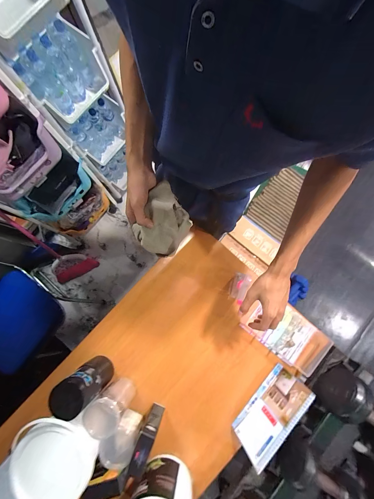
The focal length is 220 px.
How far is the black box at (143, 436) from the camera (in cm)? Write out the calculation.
Endpoints: (157, 404), (133, 477)
Physical size: about 22.6 cm
Size in pixels = sqrt((157 - 133)^2 + (477 - 404)^2) = 77 px
Distance from the camera = focal length * physical size / size in pixels = 220 * 22.6 / 77 = 64.6 cm
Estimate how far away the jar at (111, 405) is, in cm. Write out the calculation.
Endpoints: (86, 431), (133, 384)
Physical size: about 19.9 cm
Size in pixels = sqrt((133 - 86)^2 + (431 - 384)^2) = 66 px
Distance from the camera = focal length * physical size / size in pixels = 220 * 19.9 / 66 = 66.3 cm
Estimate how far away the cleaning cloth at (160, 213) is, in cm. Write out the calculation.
Endpoints: (170, 186), (140, 245)
Physical size: about 14.4 cm
Size in pixels = sqrt((170 - 140)^2 + (245 - 186)^2) = 66 px
Distance from the camera = focal length * physical size / size in pixels = 220 * 14.4 / 66 = 48.0 cm
